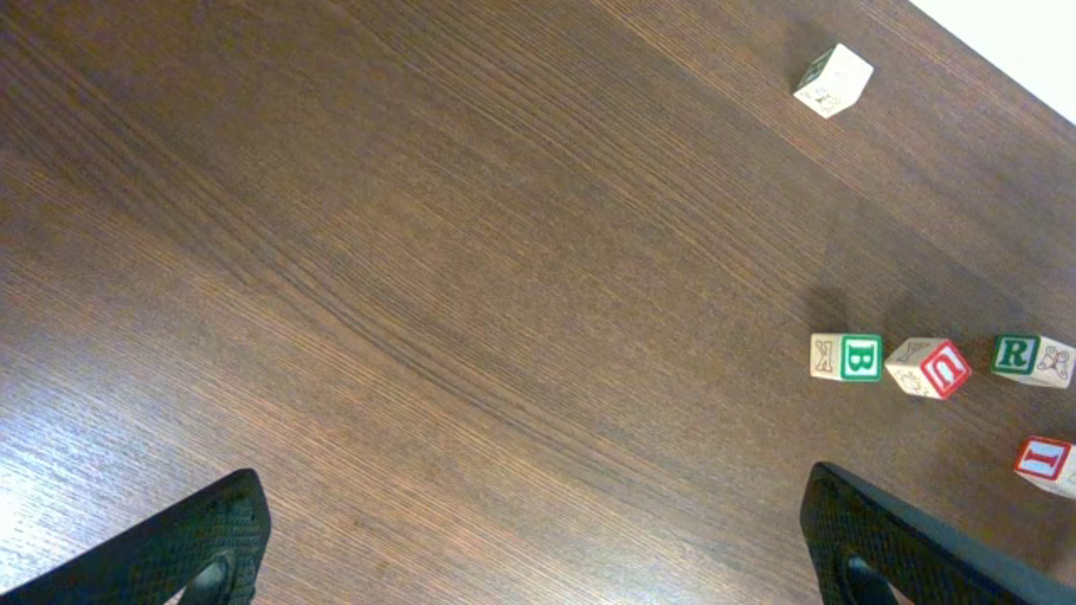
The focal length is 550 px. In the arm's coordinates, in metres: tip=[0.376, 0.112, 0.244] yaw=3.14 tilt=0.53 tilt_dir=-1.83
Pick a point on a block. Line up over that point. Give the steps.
Block: at (831, 86)
Spot straight below the gripper: (478, 379)
Offset right in the picture ≈ 0.228 m
Offset up in the picture ≈ 0.193 m
Picture right, in the arm's axes = (cos(yaw), sin(yaw)) = (cos(3.14), sin(3.14)) = (-1.000, 0.002)
Picture up, in the arm's axes = (-sin(yaw), cos(yaw)) = (-0.002, -1.000)
Move = offset right × picture right + offset up × picture up = 0.228 × (-1.000, 0.002) + 0.193 × (-0.002, -1.000) = (-0.228, -0.193) m
Target = tip + move = (0.376, 0.112) + (-0.228, -0.193) = (0.148, -0.081) m
Length of the move = √((-0.228)² + (-0.193)²) = 0.299 m
Lined up already (within 0.02 m)? 0.299 ≥ 0.02, so no
